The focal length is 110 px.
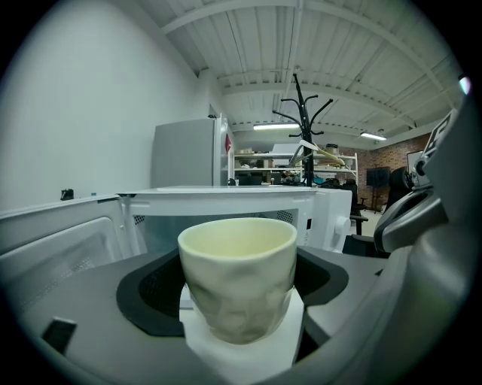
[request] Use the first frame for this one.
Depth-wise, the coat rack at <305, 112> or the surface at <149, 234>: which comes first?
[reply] surface at <149, 234>
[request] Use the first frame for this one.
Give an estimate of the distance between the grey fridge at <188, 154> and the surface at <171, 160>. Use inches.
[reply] 5.4
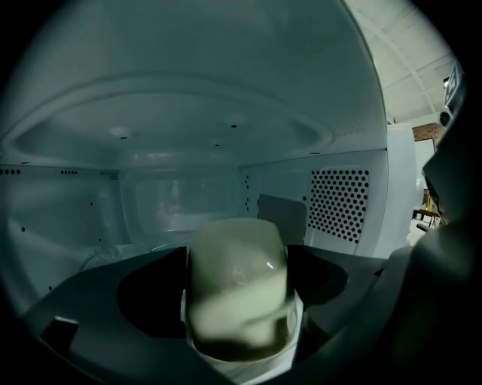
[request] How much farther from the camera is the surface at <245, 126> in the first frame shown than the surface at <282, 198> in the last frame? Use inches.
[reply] 125.9
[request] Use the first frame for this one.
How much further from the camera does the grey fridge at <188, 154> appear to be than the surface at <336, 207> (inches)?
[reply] 21.3
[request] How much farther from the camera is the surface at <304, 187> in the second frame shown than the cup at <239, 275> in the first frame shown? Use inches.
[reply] 2.8
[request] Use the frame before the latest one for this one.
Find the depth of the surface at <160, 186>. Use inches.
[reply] 29.3
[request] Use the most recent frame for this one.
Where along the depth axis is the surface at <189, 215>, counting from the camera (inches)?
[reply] 9.5
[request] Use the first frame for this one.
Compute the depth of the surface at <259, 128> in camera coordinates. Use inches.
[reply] 106.7
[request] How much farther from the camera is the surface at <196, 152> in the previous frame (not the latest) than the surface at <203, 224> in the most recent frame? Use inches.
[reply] 18.3
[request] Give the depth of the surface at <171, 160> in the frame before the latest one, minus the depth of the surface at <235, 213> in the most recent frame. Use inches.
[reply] 17.5
